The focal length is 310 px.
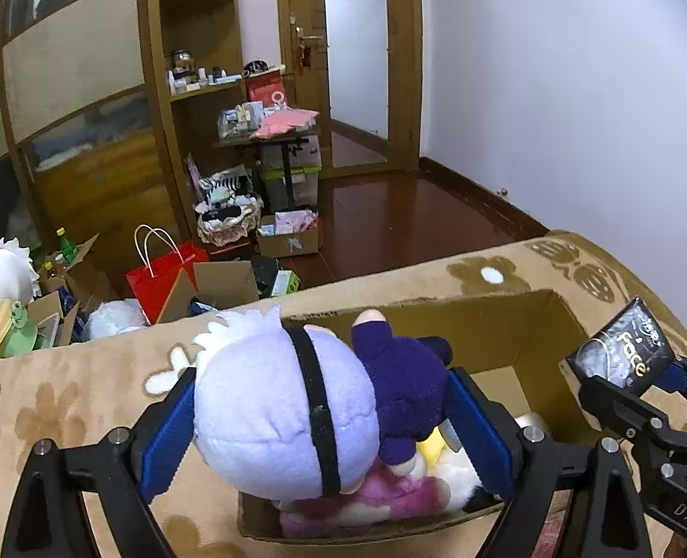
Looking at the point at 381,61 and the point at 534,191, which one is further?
the point at 381,61

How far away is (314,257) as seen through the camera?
1255 mm

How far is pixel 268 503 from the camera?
144 mm

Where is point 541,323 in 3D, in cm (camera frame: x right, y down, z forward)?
(18.1, 3.9, 23.5)

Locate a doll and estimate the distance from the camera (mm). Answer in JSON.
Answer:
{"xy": [310, 399], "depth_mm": 84}

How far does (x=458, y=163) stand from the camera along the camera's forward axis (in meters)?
1.789

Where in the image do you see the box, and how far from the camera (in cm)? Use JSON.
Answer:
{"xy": [494, 334], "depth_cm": 24.4}

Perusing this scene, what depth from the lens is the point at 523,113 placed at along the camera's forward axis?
1188 millimetres

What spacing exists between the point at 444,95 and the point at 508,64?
1.895 ft

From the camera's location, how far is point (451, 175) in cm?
186.3

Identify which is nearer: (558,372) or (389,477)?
(389,477)

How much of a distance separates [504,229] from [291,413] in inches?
66.93

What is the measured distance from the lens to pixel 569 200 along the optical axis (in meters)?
1.107

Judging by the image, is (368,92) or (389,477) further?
(368,92)

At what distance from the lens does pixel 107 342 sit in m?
0.318

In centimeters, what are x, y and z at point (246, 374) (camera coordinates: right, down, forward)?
(-2.9, 2.9, 8.7)

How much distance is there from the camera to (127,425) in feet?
0.762

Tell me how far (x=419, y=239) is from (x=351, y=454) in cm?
138.2

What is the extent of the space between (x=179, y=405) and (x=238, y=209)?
1.139m
